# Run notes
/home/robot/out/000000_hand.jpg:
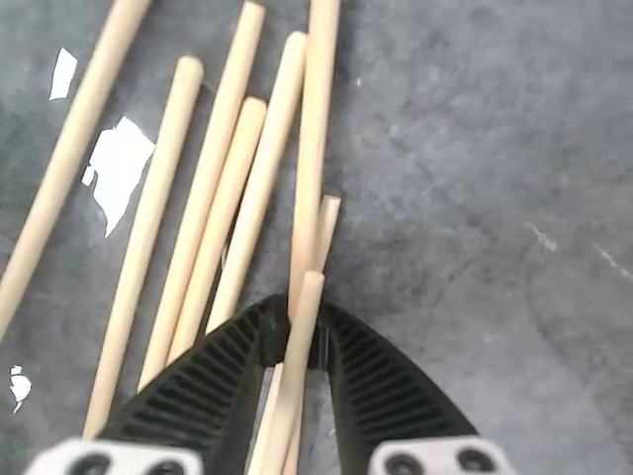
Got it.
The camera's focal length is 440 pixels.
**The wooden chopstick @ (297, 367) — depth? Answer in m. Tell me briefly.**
It's roughly 0.108 m from the lens.

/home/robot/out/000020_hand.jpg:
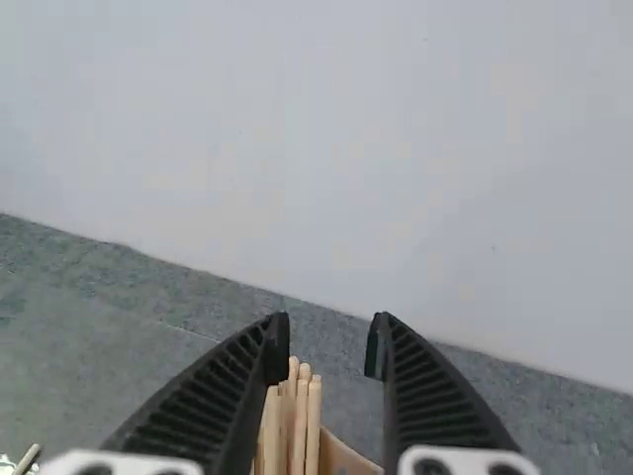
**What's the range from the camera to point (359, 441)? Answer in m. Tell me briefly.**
Point (359, 441) sits about 0.374 m away.

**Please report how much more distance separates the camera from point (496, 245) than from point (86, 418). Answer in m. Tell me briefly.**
Around 0.079 m deeper.

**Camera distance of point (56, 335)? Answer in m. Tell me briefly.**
Depth: 0.420 m.

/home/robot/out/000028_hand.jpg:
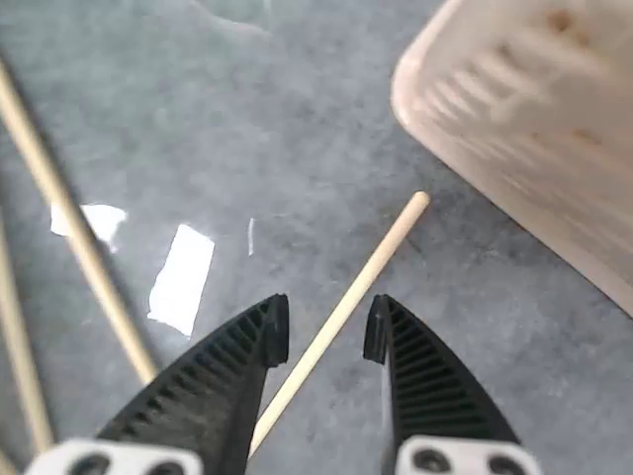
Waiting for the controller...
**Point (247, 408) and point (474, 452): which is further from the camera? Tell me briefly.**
point (247, 408)

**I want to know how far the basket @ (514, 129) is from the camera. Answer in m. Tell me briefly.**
The basket @ (514, 129) sits about 0.083 m away.

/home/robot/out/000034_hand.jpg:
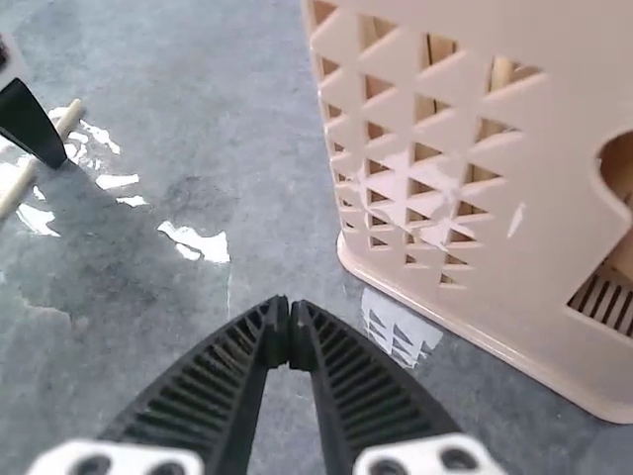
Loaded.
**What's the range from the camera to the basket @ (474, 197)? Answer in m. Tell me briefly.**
Close to 0.122 m.

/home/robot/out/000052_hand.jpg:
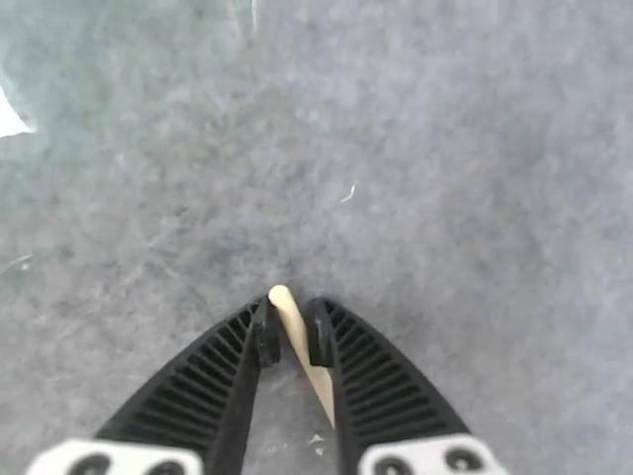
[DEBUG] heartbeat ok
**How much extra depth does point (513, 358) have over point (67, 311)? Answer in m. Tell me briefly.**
Around 0.027 m deeper.

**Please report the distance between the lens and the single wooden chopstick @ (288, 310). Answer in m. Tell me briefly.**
About 0.111 m.

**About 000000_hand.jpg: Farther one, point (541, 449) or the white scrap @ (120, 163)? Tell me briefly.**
It would be point (541, 449).

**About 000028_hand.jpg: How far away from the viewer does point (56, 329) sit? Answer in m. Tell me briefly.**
About 0.174 m.

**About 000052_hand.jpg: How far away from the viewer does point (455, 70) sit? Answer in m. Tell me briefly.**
Depth: 0.106 m.

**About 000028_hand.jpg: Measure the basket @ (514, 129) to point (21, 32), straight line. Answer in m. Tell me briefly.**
I'd say 0.167 m.

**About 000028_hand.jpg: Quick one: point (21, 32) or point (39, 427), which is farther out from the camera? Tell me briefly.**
Point (39, 427) is the more distant one.

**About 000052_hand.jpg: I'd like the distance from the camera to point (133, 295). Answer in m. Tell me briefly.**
About 0.105 m from the camera.

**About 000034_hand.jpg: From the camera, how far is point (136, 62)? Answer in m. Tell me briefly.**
I'd estimate 0.322 m.

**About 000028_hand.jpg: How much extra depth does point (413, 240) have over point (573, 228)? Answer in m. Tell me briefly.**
I'd say 0.039 m.

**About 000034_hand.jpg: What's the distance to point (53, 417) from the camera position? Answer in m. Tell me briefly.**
The camera is 0.192 m from point (53, 417).

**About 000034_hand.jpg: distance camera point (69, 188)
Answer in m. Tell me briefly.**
Close to 0.262 m.

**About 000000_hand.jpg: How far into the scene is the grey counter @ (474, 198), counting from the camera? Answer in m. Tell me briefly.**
Roughly 0.105 m.

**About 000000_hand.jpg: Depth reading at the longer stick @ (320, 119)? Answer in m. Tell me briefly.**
Looks like 0.094 m.

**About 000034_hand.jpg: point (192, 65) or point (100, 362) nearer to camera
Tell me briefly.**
Point (100, 362) is the nearer one.

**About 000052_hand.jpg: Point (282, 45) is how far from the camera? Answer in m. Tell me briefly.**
The camera is 0.098 m from point (282, 45).

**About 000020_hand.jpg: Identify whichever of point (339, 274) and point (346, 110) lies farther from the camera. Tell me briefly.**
Point (339, 274) lies farther out.

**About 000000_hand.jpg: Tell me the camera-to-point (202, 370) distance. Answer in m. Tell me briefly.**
Somewhere near 0.094 m.

